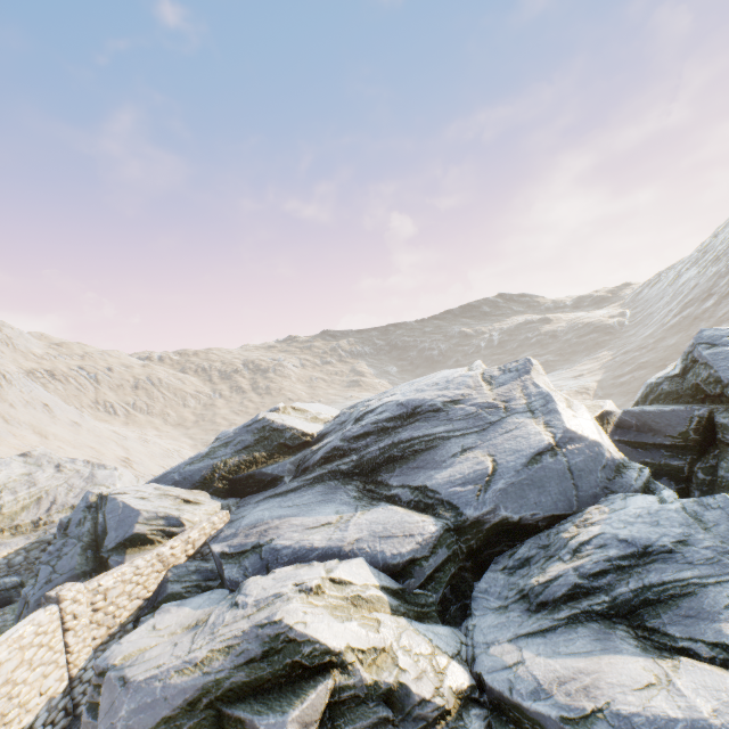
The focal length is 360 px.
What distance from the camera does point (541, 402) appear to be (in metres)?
13.7

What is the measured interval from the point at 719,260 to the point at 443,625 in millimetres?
104625

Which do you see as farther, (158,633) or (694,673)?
(158,633)

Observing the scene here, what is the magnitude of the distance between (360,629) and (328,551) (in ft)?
9.76

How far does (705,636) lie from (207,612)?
35.8 feet

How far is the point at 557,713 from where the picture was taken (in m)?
5.64

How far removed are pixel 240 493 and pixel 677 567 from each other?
17.1 meters

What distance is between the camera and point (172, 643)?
8188mm

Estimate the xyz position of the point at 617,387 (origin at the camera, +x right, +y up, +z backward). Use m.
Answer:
(46.76, -4.31, -67.25)

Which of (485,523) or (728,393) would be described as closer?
(485,523)

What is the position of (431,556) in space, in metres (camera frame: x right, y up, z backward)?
(1.74, -5.00, -9.49)

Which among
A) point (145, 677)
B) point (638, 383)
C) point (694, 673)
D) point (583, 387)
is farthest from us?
point (583, 387)

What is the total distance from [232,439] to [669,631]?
18.6 meters

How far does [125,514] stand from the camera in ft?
47.6

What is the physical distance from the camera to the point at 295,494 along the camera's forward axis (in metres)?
15.7

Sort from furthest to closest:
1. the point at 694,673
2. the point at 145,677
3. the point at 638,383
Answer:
the point at 638,383 > the point at 145,677 > the point at 694,673

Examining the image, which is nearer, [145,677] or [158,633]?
[145,677]

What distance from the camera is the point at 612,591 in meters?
7.43

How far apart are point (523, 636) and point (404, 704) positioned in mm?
2814

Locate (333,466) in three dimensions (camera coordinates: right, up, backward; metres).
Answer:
(-1.38, -4.47, -16.00)

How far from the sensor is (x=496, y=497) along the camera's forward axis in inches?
402

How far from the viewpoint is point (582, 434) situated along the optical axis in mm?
11445

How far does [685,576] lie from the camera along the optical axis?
7.05 m
